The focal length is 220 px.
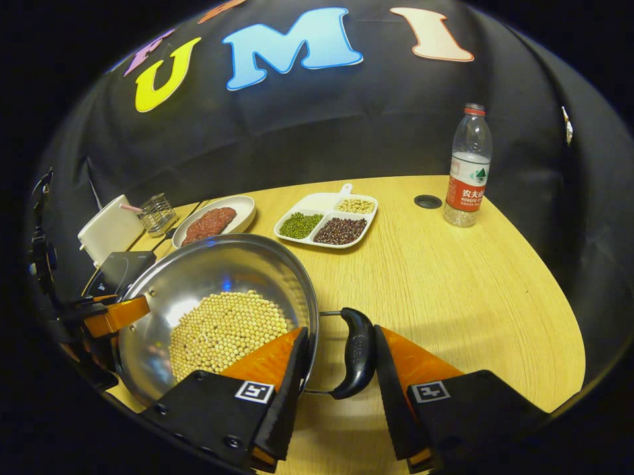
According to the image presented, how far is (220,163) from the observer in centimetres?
57.7

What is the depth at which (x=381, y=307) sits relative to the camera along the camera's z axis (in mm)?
215

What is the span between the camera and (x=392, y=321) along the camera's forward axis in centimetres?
19.6

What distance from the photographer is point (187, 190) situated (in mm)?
652

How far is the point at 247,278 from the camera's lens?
0.249m

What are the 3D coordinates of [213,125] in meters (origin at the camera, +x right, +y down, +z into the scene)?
(-0.316, -0.371, 0.490)

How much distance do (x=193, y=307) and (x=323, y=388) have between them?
0.668 feet

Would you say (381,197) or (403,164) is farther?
(403,164)

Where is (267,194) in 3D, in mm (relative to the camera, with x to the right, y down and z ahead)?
(-137, -132, 565)

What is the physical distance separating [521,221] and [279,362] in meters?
0.734

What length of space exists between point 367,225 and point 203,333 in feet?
0.962

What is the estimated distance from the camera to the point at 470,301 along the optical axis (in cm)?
18.3

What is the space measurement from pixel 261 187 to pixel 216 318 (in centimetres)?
48.7

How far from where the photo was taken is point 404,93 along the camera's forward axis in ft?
1.198

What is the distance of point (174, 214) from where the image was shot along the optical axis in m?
0.549

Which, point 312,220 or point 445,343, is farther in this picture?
point 312,220

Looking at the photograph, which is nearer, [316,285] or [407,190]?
[316,285]

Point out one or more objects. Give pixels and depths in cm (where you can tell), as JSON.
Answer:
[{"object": "water bottle", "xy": [468, 165]}, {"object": "pot", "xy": [214, 270], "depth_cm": 25.9}]
